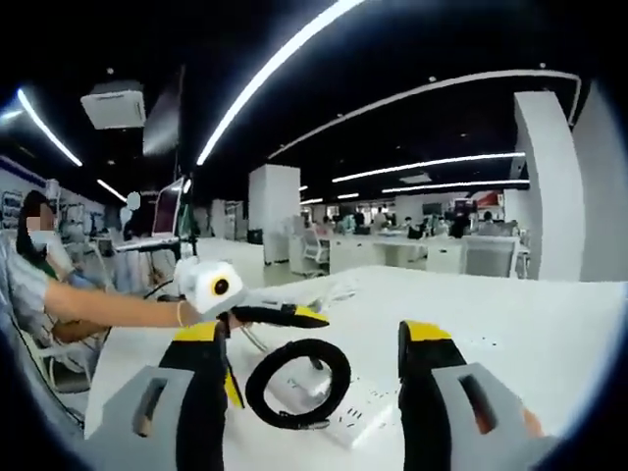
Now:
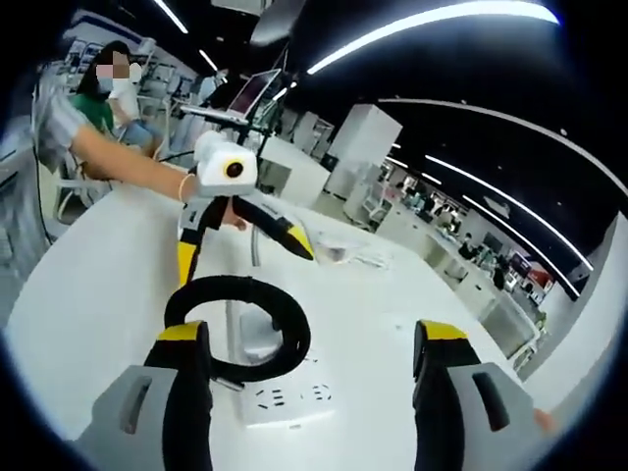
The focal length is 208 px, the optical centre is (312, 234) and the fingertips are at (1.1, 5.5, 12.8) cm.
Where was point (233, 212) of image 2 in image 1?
[237, 320]
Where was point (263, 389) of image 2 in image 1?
[341, 414]
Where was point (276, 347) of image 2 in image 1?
[329, 378]
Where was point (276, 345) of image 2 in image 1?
[328, 376]
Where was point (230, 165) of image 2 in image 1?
[215, 284]
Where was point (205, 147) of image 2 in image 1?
[186, 278]
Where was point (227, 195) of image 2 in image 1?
[226, 310]
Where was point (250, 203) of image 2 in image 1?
[250, 307]
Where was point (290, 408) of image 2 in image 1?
[367, 414]
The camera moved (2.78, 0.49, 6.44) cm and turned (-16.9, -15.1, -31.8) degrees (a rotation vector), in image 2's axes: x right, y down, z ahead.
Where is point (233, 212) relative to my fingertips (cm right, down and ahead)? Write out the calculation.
Same point in image 1: (237, 320)
Lens distortion: too large to triangulate
Estimated depth ≈ 29.7 cm
Right of the camera ≈ -12.0 cm
Down from the camera ≈ -3.4 cm
Offset = (right, down, depth) − fingertips = (-12.0, -3.4, 29.7) − (1.1, 5.5, 12.8) = (-13.1, -8.9, 16.9) cm
Between the fingers? no
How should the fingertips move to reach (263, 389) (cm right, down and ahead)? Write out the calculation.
Same point in image 1: (341, 414)
Lens distortion: too large to triangulate
Estimated depth ≈ 14.5 cm
Right of the camera ≈ -4.4 cm
Down from the camera ≈ 13.9 cm
Offset = (right, down, depth) − fingertips = (-4.4, 13.9, 14.5) − (1.1, 5.5, 12.8) = (-5.5, 8.4, 1.7) cm
Between the fingers? no
